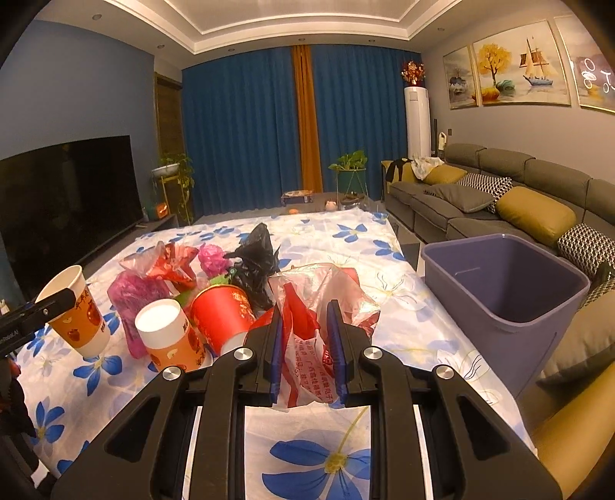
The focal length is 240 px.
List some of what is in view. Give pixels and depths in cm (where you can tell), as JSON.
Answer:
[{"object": "purple bin", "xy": [511, 292]}, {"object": "grey sofa", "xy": [502, 164]}, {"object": "red cup", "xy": [223, 315], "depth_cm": 23.6}, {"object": "black bag", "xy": [257, 258], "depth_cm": 34.0}]

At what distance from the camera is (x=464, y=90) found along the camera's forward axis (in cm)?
187.0

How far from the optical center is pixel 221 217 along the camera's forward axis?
129.85 inches

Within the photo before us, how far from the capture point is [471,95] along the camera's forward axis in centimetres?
178.2

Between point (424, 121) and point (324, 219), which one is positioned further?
point (424, 121)

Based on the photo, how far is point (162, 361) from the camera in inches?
7.30

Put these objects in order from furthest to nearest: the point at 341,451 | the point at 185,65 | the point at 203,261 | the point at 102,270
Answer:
the point at 185,65, the point at 102,270, the point at 203,261, the point at 341,451

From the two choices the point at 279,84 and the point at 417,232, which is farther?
the point at 279,84

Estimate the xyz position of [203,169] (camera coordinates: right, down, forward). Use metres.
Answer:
(-1.540, -1.241, 3.220)

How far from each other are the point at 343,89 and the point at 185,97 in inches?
93.30

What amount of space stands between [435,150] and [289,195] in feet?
8.081

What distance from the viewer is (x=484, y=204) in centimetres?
139.1

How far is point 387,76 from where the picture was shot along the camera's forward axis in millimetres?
2656

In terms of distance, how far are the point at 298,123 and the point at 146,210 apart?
2.278 meters

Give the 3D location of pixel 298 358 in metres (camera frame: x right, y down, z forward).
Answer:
(-0.003, 0.051, 0.105)

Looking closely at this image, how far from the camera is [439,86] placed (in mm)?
2324

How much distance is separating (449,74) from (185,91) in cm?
378.9

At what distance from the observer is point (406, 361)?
219mm
